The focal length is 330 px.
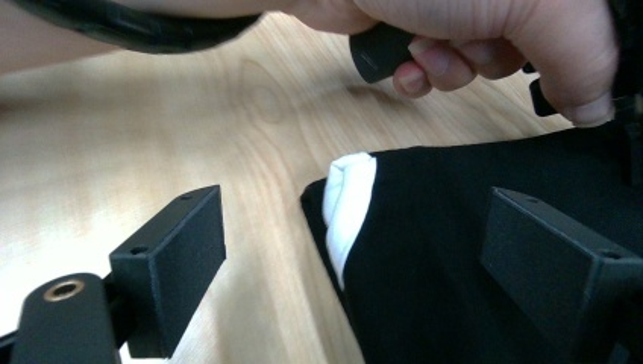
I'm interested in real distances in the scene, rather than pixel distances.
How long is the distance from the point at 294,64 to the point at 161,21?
8.8 cm

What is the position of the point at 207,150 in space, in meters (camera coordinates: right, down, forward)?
(-0.047, -0.013, 0.137)

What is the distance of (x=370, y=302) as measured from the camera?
0.107m

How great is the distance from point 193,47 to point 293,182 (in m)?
0.061

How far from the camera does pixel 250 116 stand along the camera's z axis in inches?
5.89

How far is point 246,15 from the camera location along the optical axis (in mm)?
108

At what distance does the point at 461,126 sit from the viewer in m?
0.163

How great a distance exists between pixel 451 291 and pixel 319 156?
0.244 feet

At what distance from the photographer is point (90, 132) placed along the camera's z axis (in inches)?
5.29

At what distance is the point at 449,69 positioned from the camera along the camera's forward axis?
0.378 ft

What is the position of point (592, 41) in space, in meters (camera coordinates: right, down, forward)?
(0.071, -0.036, 0.085)

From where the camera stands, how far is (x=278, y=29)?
184mm

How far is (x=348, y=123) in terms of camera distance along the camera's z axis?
0.155m

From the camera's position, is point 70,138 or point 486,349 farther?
point 70,138

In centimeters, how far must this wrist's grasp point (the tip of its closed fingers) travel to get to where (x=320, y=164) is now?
3.3

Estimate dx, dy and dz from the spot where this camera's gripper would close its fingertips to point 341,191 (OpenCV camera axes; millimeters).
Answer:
(-1, -3, 3)

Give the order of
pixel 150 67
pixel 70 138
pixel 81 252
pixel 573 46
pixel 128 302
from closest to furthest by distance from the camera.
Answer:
pixel 128 302 < pixel 573 46 < pixel 81 252 < pixel 70 138 < pixel 150 67

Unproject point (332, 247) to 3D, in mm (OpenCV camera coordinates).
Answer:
(4, 22, 110)

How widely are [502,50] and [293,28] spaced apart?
0.389 feet

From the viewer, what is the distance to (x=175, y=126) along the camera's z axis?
0.464 feet

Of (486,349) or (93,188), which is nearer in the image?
(486,349)

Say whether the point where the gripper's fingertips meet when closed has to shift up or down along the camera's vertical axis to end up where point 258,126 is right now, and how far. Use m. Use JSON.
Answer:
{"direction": "up", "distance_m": 0.031}

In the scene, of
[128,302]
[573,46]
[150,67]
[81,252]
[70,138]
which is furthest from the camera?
[150,67]

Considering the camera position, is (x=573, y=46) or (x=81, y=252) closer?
(x=573, y=46)

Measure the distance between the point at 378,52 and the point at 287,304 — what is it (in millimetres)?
95

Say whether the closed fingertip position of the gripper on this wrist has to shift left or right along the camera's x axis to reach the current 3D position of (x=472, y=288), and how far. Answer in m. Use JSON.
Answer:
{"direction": "right", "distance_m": 0.035}

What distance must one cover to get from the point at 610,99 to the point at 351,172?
0.083 metres
